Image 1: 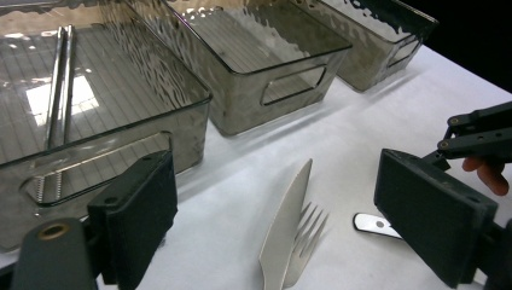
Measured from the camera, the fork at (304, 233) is 0.212 m away.
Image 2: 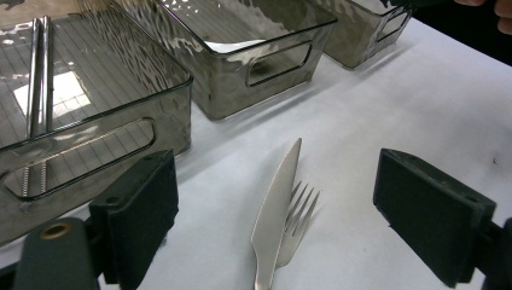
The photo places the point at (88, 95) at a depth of 0.249 m.
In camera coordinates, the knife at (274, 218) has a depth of 0.187 m.
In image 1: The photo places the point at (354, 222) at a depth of 0.226 m.
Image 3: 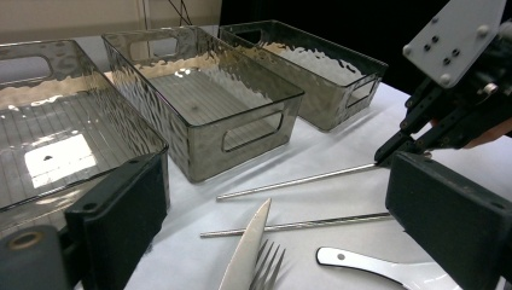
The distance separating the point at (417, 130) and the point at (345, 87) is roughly 0.107 m.
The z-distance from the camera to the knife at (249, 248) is 0.208 m.
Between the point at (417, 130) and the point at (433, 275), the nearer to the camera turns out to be the point at (433, 275).
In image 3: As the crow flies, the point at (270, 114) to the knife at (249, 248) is 0.145 m.
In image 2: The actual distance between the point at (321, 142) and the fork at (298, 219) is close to 0.088 m.
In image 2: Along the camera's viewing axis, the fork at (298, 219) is 0.209 m out.
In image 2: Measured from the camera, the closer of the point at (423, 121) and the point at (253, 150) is the point at (253, 150).
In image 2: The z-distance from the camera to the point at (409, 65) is 0.390 m.
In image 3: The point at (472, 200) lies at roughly 0.063 m from the camera.
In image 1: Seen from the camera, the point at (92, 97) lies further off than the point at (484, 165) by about 0.038 m.
